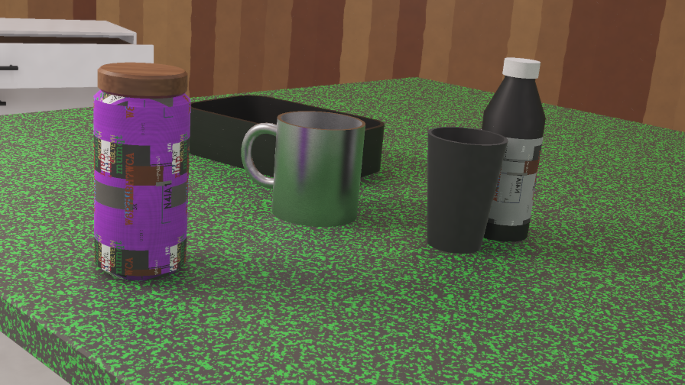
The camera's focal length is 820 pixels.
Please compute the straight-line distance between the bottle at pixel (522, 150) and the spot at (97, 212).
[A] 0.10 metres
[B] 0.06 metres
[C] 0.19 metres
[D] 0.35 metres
D
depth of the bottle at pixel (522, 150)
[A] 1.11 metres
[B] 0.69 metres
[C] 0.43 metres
B
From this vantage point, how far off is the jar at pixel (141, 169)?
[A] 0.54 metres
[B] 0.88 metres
A
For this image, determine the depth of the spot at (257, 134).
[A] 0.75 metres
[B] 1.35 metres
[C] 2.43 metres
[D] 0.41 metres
A
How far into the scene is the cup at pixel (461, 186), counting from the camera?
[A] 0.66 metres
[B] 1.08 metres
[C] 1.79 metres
A
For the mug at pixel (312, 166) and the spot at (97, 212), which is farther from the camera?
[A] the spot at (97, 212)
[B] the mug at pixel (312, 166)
B
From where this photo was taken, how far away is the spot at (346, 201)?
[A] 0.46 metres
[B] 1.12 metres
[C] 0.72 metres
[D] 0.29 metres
C
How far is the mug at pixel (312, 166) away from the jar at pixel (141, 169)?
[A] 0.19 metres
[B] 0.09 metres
A
